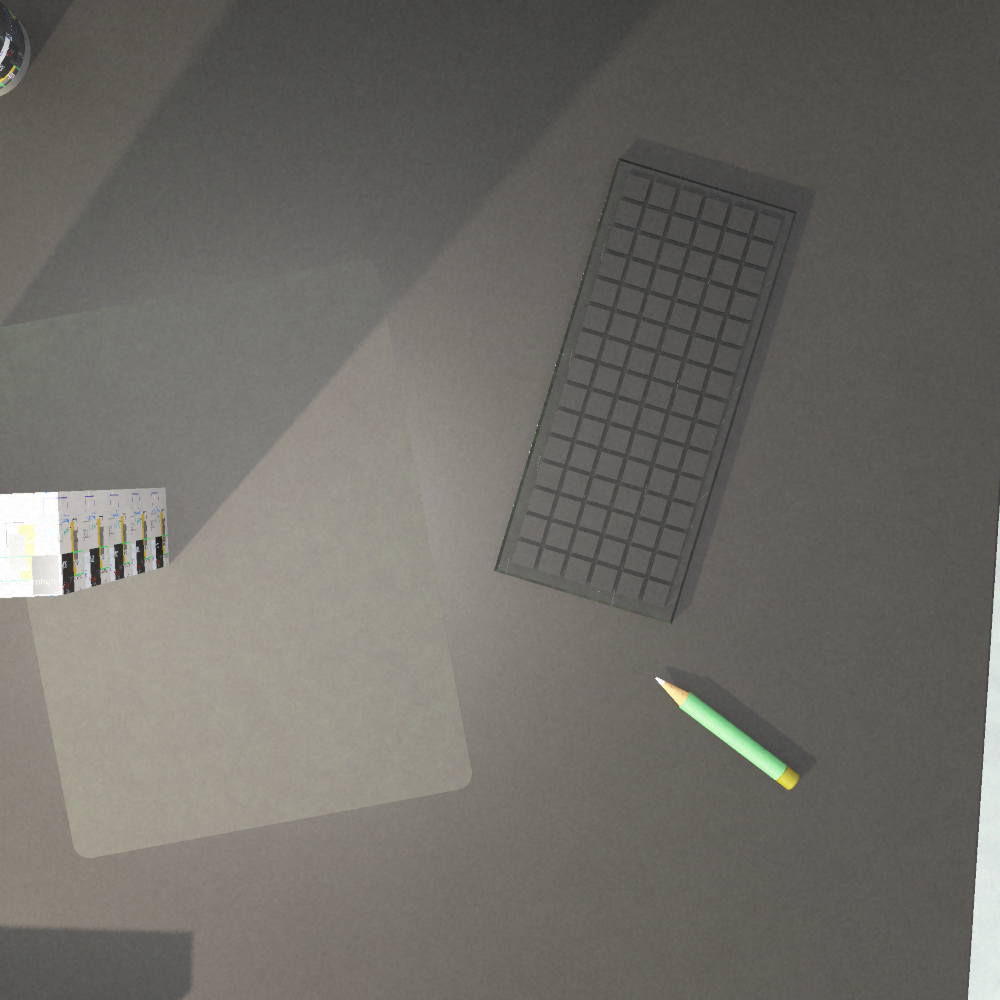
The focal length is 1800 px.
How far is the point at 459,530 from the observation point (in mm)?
1272

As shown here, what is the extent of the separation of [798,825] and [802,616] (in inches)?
5.83

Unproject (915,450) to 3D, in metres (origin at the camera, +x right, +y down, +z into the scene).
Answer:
(0.293, -0.035, 1.271)

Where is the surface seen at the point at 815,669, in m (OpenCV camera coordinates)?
(0.223, 0.120, 1.273)

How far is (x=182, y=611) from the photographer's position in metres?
1.272

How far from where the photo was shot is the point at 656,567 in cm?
125.5

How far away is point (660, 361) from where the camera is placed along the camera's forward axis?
4.112 ft

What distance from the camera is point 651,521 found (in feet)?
4.127

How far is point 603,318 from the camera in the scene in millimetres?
1253

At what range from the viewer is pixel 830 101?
1.268 metres

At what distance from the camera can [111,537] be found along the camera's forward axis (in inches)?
42.82

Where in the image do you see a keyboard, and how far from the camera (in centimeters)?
[645,391], 125.7 centimeters

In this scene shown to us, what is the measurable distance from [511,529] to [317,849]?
0.266m

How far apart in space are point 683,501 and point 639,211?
0.204 meters

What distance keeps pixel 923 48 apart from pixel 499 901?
67.2cm
